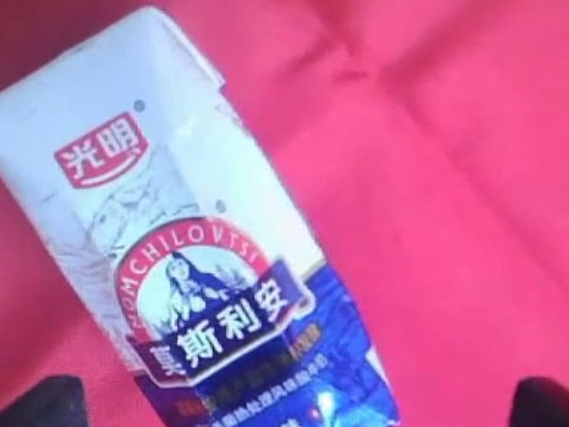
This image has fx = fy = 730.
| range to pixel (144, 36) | 14 centimeters |
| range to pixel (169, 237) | 14 centimeters |
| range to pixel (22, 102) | 14 centimeters |
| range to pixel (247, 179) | 15 centimeters |
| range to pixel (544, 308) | 20 centimeters |
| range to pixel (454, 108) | 19 centimeters |
